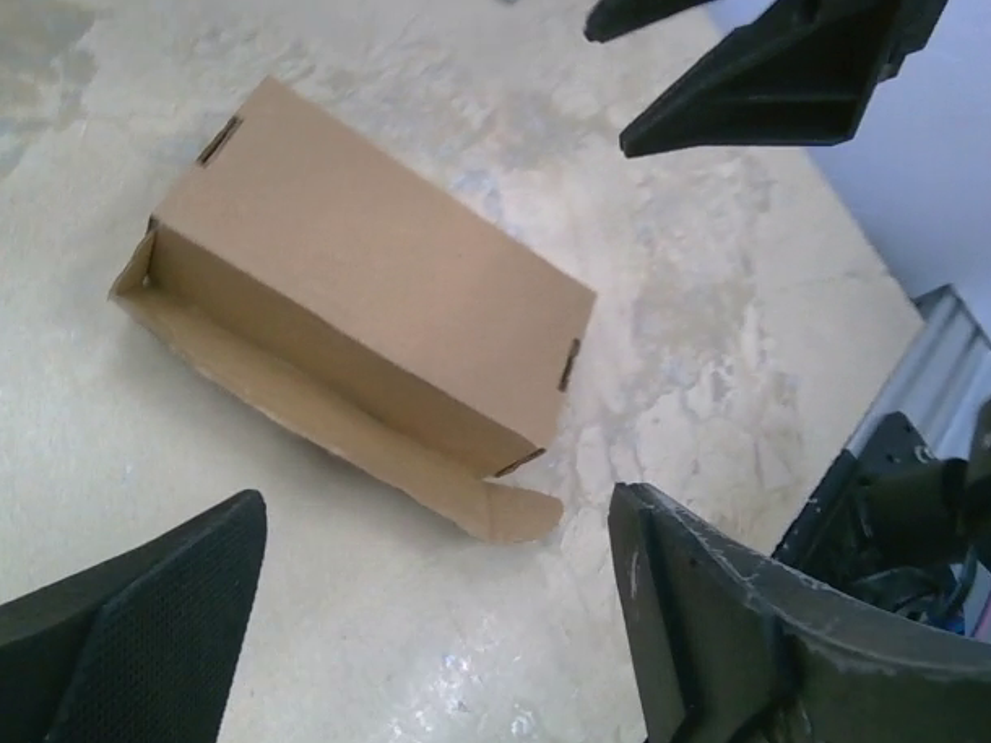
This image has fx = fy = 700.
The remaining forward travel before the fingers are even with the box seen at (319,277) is 13 centimeters.
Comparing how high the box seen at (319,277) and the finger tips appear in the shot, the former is higher.
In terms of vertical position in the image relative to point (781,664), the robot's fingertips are further up.
